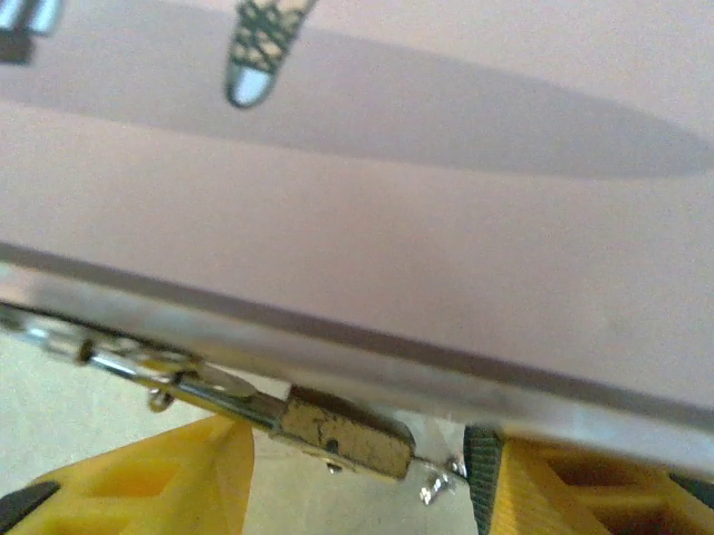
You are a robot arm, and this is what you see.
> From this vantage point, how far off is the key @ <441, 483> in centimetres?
10.6
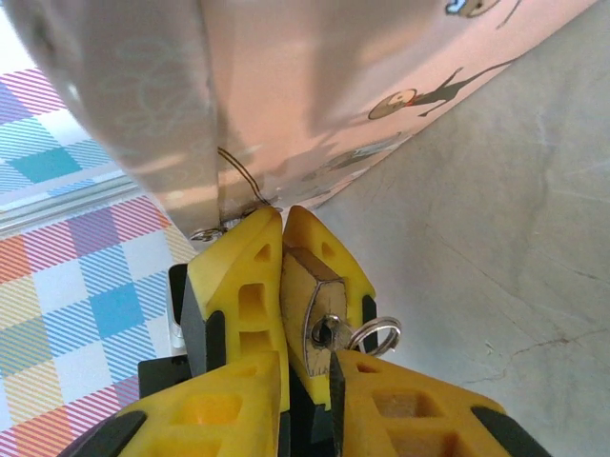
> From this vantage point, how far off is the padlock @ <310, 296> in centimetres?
10.0
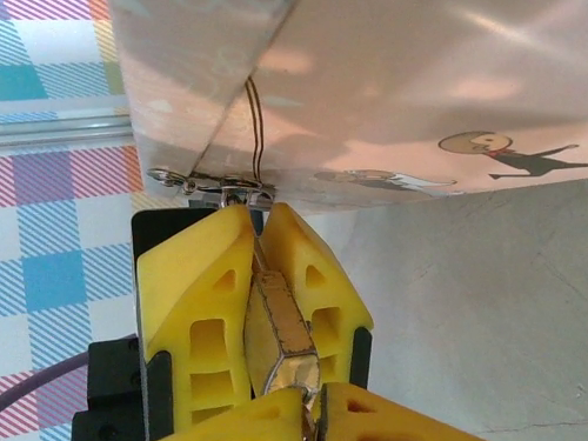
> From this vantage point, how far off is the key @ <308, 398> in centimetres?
8.7
